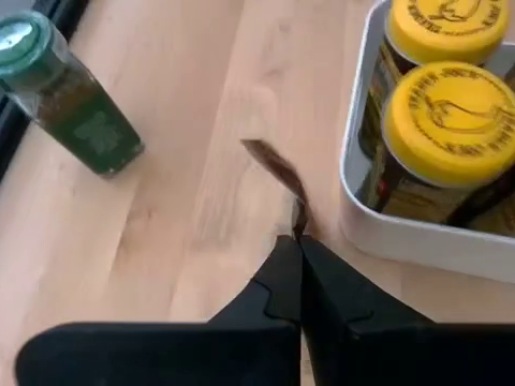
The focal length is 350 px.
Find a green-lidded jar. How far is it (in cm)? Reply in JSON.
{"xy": [19, 57], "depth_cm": 16.9}
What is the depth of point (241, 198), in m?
0.244
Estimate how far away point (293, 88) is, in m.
0.278
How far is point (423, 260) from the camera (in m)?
0.196
